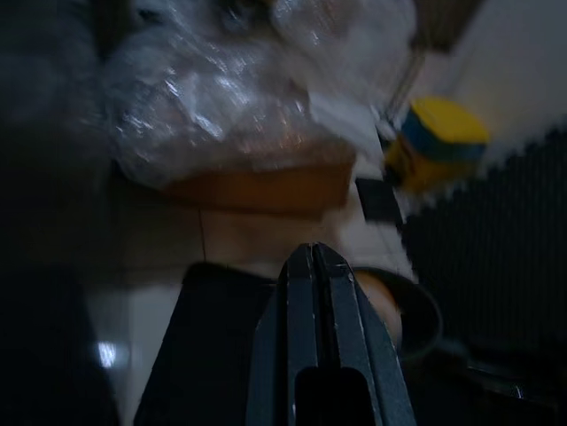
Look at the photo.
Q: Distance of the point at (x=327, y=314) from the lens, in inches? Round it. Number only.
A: 3
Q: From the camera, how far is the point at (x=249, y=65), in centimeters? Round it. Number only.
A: 70
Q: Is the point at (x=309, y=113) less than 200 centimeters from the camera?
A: Yes
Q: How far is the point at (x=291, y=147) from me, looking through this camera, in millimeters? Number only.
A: 768
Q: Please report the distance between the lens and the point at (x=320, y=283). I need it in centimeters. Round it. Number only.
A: 9
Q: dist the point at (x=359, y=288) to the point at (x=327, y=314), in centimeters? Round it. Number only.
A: 1
